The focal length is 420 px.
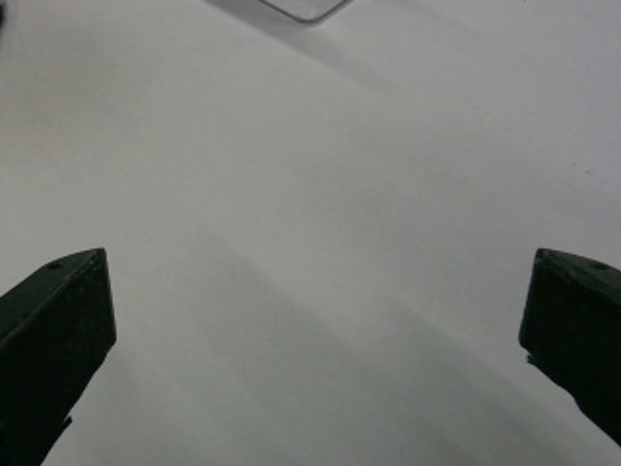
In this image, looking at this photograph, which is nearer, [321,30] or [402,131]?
[402,131]

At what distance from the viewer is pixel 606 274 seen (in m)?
0.078

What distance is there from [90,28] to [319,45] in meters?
0.116

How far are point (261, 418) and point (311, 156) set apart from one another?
0.313ft

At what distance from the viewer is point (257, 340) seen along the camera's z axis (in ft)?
0.421

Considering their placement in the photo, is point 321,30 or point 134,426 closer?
point 134,426

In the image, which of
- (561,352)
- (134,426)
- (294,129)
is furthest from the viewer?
(294,129)

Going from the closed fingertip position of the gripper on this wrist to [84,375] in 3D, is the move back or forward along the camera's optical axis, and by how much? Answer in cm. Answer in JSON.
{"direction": "back", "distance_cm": 3.7}

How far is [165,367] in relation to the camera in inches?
4.86

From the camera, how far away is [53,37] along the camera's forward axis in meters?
0.200

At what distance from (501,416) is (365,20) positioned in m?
0.179

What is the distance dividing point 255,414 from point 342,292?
46 mm

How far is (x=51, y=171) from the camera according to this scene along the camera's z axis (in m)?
0.158

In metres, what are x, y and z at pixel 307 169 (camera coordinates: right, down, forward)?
(-0.001, -0.024, 0.161)

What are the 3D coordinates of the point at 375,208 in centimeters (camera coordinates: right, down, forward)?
(2.3, -0.9, 15.3)

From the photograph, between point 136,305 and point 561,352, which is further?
point 136,305

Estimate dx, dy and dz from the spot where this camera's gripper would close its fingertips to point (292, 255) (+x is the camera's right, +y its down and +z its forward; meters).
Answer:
(-0.006, 0.001, 0.030)

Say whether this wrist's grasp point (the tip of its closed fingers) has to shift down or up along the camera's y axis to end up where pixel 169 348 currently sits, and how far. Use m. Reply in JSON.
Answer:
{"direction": "down", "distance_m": 0.029}

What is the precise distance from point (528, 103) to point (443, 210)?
0.223 feet

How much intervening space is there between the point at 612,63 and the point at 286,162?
15.1 cm

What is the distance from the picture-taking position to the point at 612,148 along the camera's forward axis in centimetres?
16.9

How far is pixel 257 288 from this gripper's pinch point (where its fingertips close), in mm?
32

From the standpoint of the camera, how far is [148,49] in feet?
0.641

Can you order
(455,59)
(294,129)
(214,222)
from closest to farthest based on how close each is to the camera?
1. (214,222)
2. (294,129)
3. (455,59)

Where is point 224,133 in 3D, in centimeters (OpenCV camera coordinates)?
(-3.5, -4.1, 17.0)

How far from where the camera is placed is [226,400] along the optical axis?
0.120m

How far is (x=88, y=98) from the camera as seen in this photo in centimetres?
17.9
